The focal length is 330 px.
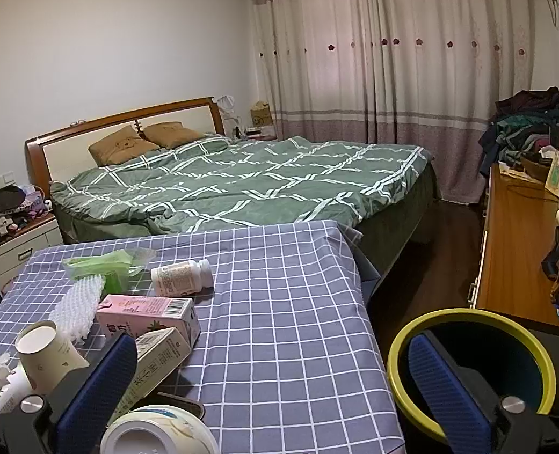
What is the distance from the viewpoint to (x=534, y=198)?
1.160 m

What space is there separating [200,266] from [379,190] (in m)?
1.051

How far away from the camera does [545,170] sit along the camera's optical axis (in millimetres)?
1287

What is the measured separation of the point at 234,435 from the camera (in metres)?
0.238

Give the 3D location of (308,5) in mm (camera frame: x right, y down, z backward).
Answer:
(307, -2278, -2827)

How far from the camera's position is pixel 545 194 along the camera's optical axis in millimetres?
1193

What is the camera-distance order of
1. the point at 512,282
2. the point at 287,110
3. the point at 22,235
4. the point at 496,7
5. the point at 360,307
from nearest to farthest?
the point at 360,307 → the point at 512,282 → the point at 22,235 → the point at 496,7 → the point at 287,110

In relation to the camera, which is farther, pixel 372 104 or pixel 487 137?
pixel 372 104

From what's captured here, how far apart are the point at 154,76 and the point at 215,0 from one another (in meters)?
1.214

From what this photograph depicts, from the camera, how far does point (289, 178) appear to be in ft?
5.221

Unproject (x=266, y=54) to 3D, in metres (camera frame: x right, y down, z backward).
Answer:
(-0.140, -1.923, -3.317)

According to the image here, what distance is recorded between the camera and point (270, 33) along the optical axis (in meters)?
3.180

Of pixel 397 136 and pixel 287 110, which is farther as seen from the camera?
pixel 287 110

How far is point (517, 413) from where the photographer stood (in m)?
0.058

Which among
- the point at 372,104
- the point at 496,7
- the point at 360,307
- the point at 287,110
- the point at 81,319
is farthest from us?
the point at 287,110

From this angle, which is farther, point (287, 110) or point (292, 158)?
point (287, 110)

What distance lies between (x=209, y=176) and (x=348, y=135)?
180.6 cm

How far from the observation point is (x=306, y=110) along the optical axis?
3290mm

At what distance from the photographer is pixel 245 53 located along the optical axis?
3.421m

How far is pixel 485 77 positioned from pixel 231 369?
294.0 cm

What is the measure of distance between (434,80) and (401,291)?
6.345 ft

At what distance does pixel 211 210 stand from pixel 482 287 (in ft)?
3.244

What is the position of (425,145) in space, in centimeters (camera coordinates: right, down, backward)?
(130.2, -73.9, -269.7)
